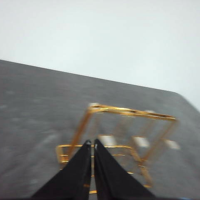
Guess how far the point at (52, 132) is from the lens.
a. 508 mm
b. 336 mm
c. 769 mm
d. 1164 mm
a.
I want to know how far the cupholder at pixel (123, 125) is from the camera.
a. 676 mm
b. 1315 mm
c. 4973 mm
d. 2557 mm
a.
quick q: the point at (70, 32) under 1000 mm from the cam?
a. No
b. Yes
b.
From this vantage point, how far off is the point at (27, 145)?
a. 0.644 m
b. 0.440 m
b.
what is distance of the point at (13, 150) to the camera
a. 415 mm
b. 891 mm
a.
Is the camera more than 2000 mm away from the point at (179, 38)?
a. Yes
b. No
b.
